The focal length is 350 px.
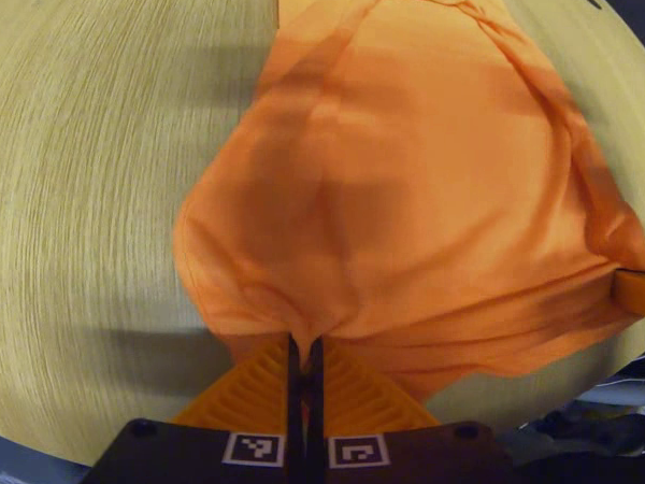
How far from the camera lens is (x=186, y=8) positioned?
0.621ft

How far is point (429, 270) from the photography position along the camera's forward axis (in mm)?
176

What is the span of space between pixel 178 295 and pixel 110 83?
16.3 centimetres

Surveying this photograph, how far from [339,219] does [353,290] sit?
0.04 m

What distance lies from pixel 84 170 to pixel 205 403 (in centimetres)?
16.2

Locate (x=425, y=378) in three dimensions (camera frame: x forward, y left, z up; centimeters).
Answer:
(17.0, -5.6, -8.6)

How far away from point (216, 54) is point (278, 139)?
9.1 cm

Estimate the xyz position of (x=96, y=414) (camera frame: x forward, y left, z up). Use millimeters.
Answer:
(143, 127, -120)

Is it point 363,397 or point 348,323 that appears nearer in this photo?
point 363,397

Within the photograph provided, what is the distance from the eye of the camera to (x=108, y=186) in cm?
16.5

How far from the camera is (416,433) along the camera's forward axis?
0.07 metres

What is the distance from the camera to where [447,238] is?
18.2 centimetres

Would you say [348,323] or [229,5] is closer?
[348,323]

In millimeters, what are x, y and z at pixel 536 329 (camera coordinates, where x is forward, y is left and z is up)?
(183, -136, -68)

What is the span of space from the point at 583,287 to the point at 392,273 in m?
0.15

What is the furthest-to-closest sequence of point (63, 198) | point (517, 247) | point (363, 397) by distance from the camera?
point (517, 247)
point (63, 198)
point (363, 397)

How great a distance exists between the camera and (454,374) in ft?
0.56

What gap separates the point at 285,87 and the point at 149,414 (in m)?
0.23

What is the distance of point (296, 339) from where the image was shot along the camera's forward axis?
0.15 meters

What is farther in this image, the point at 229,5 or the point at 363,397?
the point at 229,5

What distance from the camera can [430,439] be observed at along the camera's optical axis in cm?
7.2

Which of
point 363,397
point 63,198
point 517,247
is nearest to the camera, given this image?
point 363,397

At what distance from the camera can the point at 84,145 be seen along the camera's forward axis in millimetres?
165
